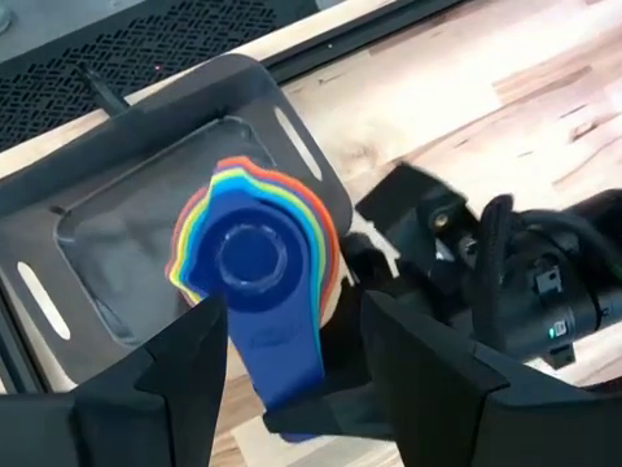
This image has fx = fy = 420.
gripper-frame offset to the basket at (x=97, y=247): 132 mm to the left, 62 mm down, 204 mm forward
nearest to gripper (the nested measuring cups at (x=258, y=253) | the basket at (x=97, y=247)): nested measuring cups
